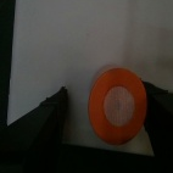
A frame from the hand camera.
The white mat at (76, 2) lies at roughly 0.159 m from the camera.
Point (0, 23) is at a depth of 0.164 m.
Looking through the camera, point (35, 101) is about 0.173 m away.
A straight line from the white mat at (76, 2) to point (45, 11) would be 0.026 m long.
